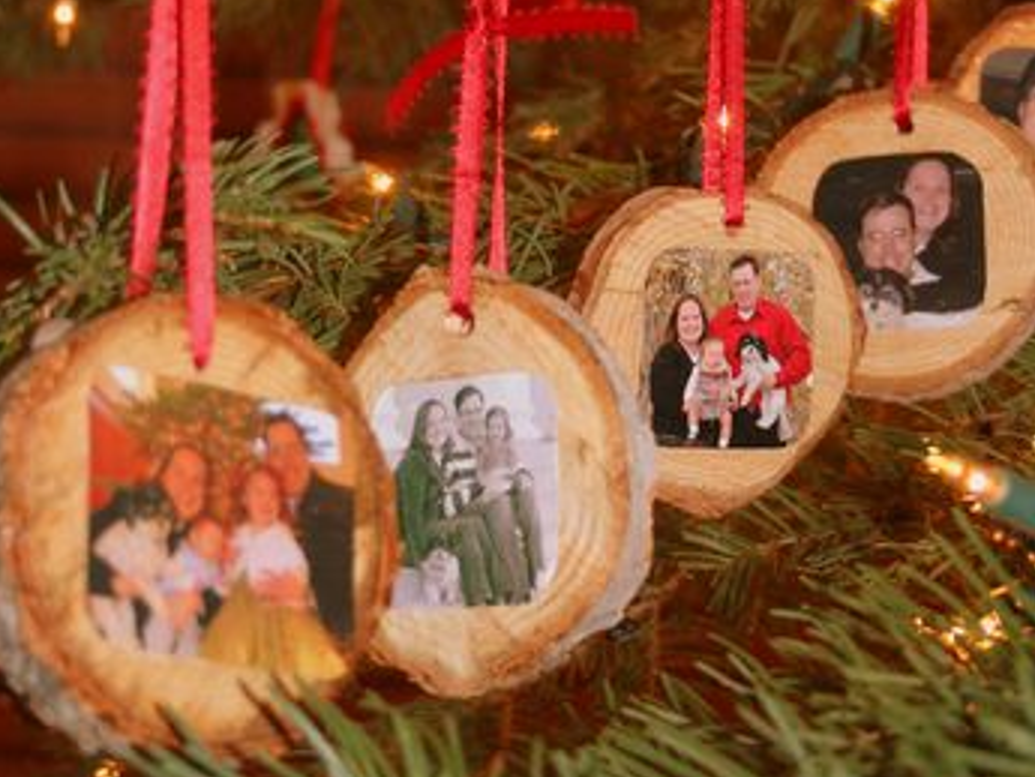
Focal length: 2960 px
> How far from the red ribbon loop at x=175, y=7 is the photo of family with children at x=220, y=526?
roughly 0.086 meters
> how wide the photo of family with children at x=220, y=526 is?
roughly 0.047 meters
